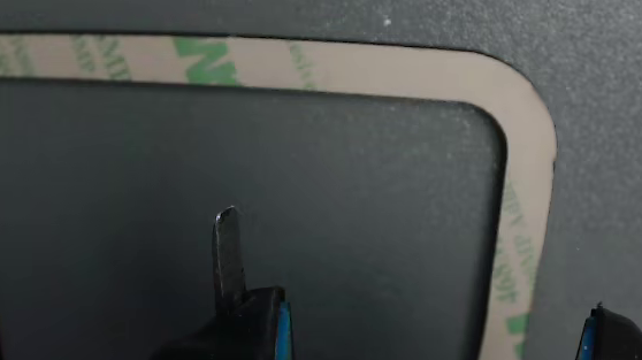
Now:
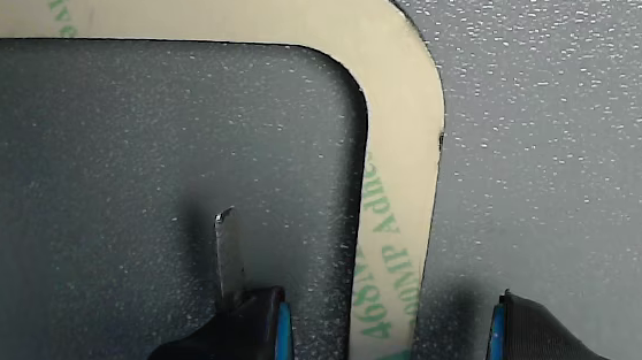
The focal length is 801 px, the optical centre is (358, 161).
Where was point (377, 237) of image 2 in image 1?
[512, 230]
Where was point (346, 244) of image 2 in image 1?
[489, 238]
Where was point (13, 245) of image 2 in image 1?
[247, 236]
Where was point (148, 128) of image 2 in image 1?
[359, 155]
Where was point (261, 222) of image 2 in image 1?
[432, 221]
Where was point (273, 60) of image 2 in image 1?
[446, 112]
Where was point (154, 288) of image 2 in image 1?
[352, 268]
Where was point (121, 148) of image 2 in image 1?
[339, 168]
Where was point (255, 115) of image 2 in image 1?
[433, 148]
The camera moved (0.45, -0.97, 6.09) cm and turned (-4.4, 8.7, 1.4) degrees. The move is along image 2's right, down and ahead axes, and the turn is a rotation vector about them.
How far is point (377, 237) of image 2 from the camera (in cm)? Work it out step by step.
Same point in image 1: (512, 230)
Lens distortion: small
Without the rotation = (512, 230) rotated by (4.4, -8.7, -1.4) degrees = (389, 165)
Shift in y = 165 - 237 = -72 px
Pixels from centre = 165 - 161 = 4 px
Depth = (focal length * move down - pixels from centre * move ahead) / shift = (801 * (-0.97) - 4 * 6.09) / (-72) = (-776.97 - 24.36) / (-72) = -801.33 / (-72) = 11.1 cm
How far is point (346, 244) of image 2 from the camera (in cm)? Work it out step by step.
Same point in image 1: (489, 238)
Lens distortion: small
Without the rotation = (489, 238) rotated by (4.4, -8.7, -1.4) degrees = (367, 174)
Shift in y = 174 - 244 = -70 px
Pixels from centre = 174 - 161 = 13 px
Depth = (focal length * move down - pixels from centre * move ahead) / shift = (801 * (-0.97) - 13 * 6.09) / (-70) = (-776.97 - 79.17) / (-70) = -856.14 / (-70) = 12.2 cm
